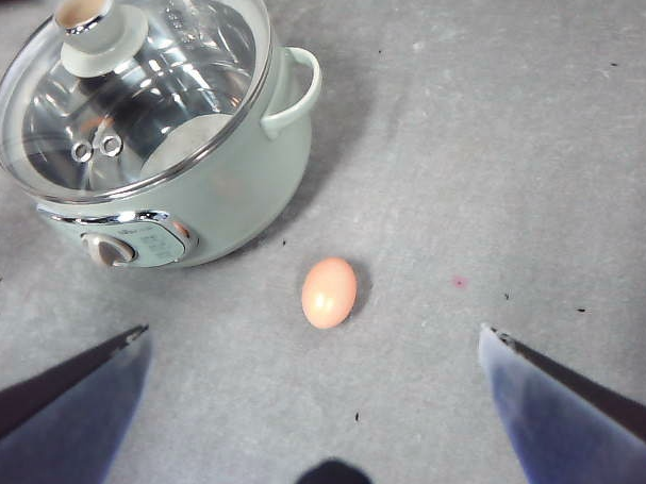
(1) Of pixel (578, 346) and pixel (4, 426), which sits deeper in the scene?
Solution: Pixel (578, 346) lies farther out.
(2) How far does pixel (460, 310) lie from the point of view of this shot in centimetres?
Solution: 37.7 centimetres, roughly.
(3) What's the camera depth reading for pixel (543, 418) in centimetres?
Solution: I'd estimate 10.0 centimetres.
